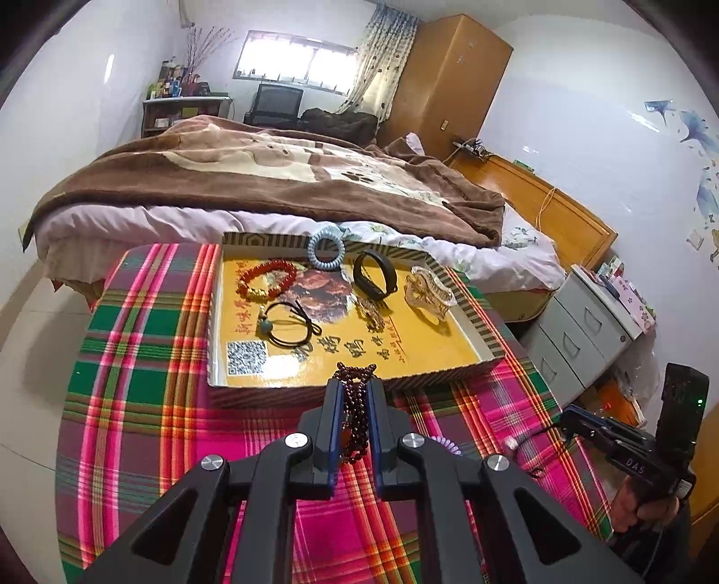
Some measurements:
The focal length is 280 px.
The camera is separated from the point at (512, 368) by 34.9 cm.
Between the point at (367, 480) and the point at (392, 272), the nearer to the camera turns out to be the point at (367, 480).
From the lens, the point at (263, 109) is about 186.6 cm away.
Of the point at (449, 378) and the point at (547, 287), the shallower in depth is the point at (449, 378).
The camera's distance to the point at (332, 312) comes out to 31.3 cm.
